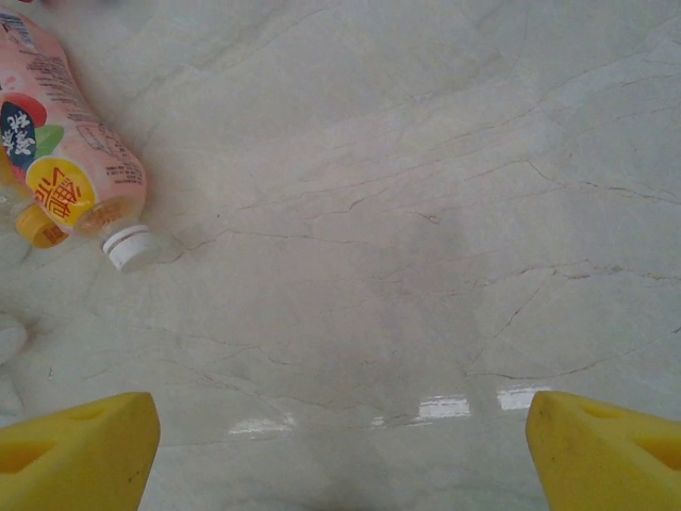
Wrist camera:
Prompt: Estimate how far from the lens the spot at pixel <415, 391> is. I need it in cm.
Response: About 27.7 cm.

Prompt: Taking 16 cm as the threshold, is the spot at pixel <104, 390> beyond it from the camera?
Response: Yes

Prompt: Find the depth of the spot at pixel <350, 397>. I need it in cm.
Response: I'd estimate 28.7 cm.

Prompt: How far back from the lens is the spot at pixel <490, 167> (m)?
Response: 0.256 m, roughly.

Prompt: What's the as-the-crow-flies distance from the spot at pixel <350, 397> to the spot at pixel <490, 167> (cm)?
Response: Roughly 17.6 cm in a straight line.

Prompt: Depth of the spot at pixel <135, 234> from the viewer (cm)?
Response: It's about 26.6 cm away.

